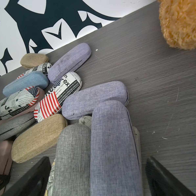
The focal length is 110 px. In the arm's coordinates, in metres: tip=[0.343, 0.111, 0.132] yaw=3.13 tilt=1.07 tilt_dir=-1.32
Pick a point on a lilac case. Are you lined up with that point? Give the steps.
Lilac case: at (111, 144)
Spot straight below the gripper: (117, 164)
Error right in the image: about -0.007 m
Error up in the image: about 0.022 m
Image right, in the arm's axes = (cos(yaw), sin(yaw)) = (cos(3.13), sin(3.13)) = (-1.000, 0.012)
Image up, in the arm's axes = (-sin(yaw), cos(yaw)) = (-0.012, -1.000)
Move = error right * image right + error up * image up = -0.007 * (-1.000, 0.012) + 0.022 * (-0.012, -1.000) = (0.007, -0.022) m
Goal = tip + move = (0.343, 0.111) + (0.007, -0.022) = (0.350, 0.089) m
Distance to move = sqrt(0.007^2 + (-0.022)^2) = 0.023 m
Lined up (within 0.02 m)? 0.023 >= 0.02, so no
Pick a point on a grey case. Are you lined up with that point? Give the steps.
Grey case: at (74, 152)
Spot straight below the gripper: (117, 164)
Error right in the image: about -0.064 m
Error up in the image: about 0.014 m
Image right, in the arm's axes = (cos(yaw), sin(yaw)) = (cos(3.13), sin(3.13)) = (-1.000, 0.012)
Image up, in the arm's axes = (-sin(yaw), cos(yaw)) = (-0.012, -1.000)
Move = error right * image right + error up * image up = -0.064 * (-1.000, 0.012) + 0.014 * (-0.012, -1.000) = (0.064, -0.015) m
Goal = tip + move = (0.343, 0.111) + (0.064, -0.015) = (0.407, 0.096) m
Distance to move = sqrt(0.064^2 + (-0.015)^2) = 0.066 m
Lined up (within 0.02 m)? 0.066 >= 0.02, so no
